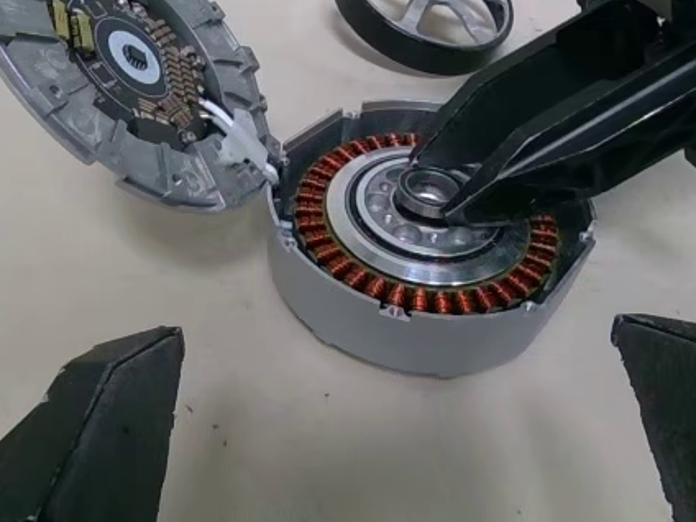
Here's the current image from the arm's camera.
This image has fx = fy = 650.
Depth estimate for the motor housing at column 432, row 242, please. In millimetres, please. Roughly is fine. Return JSON.
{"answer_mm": 167}
Is the gap between the camera and pixel column 691, row 270 smaller than 100 millimeters? Return JSON.
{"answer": false}
What's the distance between pixel column 133, row 384 and the motor housing at column 432, row 242 in millimetres? Roughly is fine. Return JSON.
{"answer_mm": 100}
Assess if pixel column 74, row 17 is at a larger distance from the camera than pixel column 133, row 384. Return JSON.
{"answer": true}
Pixel column 233, row 429 and pixel column 76, row 245: which is further from the camera? Return JSON.
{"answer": "pixel column 76, row 245"}
Is pixel column 17, row 301 more distant from the camera than 85 millimeters? Return JSON.
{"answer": true}
